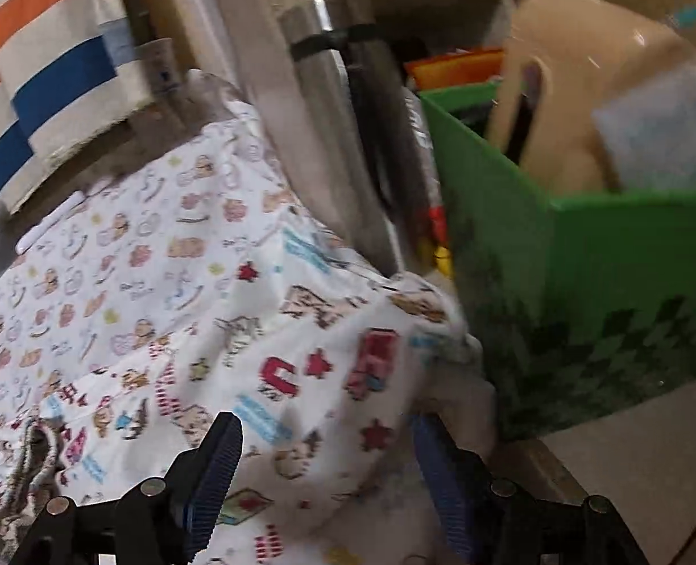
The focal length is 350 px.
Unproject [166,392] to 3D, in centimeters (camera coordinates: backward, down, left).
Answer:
(-18.4, 6.5, 11.0)

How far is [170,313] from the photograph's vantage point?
0.283 meters

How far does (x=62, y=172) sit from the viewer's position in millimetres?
401

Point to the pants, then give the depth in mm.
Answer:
(272, 365), 163 mm

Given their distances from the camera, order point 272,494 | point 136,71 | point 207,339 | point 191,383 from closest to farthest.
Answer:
point 272,494
point 191,383
point 207,339
point 136,71

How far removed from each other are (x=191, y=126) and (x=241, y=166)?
0.107 m

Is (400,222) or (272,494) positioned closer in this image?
(272,494)

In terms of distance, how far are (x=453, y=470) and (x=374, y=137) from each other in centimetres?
18.4

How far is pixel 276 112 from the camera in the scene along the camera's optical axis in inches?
12.27

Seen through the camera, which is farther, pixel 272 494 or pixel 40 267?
pixel 40 267

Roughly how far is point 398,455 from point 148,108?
0.471 metres

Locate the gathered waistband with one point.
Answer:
[39,456]

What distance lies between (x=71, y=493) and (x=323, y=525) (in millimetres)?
170

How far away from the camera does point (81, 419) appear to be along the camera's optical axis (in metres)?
0.189

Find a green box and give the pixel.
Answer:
(602, 286)

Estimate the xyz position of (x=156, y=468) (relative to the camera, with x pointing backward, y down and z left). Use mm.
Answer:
(-139, 92, 97)

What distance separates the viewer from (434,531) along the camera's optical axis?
0.091 meters

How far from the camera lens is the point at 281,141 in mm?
349

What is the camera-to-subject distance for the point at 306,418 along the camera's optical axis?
0.440 ft

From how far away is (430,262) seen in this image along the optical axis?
23.5 cm
